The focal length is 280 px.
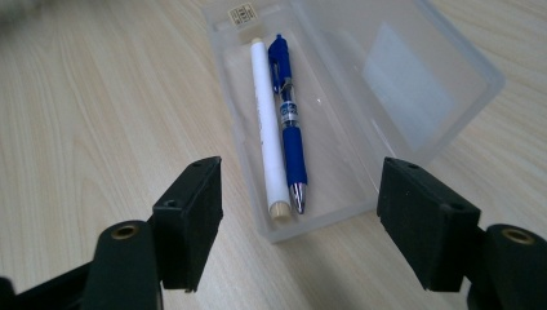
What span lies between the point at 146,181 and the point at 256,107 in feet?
0.301

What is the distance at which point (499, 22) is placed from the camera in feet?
0.674

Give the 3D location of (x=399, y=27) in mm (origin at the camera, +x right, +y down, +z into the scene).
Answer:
(54, -54, 119)

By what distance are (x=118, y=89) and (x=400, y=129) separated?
226 millimetres

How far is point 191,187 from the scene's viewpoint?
7.8 cm

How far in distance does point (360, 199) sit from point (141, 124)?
0.169 meters

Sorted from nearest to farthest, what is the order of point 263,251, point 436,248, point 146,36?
1. point 436,248
2. point 263,251
3. point 146,36

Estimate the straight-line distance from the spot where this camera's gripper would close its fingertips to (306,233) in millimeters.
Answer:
59

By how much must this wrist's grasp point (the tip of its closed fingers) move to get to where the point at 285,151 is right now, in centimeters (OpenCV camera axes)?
(-0.1, -0.8, 6.1)

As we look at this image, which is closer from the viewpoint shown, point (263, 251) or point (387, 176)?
point (387, 176)

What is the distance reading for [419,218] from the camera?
0.076 metres

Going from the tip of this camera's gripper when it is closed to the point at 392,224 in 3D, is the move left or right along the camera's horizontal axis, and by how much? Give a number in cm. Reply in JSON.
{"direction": "right", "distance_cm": 3.0}

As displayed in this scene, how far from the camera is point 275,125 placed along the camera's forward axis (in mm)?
184

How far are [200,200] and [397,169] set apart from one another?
6.0 centimetres

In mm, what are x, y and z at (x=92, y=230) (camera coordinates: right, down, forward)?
(-117, 49, 180)

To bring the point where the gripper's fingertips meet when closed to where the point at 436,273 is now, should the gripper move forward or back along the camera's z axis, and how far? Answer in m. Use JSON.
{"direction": "back", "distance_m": 0.042}

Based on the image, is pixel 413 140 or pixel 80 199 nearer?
pixel 413 140

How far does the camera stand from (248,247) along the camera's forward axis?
159 millimetres

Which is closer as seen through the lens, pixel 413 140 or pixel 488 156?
pixel 413 140

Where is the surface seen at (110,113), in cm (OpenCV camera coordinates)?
(-13.3, -3.4, 22.8)

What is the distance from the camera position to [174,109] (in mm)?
219

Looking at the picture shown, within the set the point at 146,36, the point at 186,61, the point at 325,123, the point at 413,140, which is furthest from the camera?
the point at 146,36

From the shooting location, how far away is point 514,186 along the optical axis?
151mm

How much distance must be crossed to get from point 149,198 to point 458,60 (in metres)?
0.181

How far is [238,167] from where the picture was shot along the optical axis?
0.606 feet

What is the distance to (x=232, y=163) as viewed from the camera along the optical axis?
0.613 feet

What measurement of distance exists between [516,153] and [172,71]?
0.250 meters
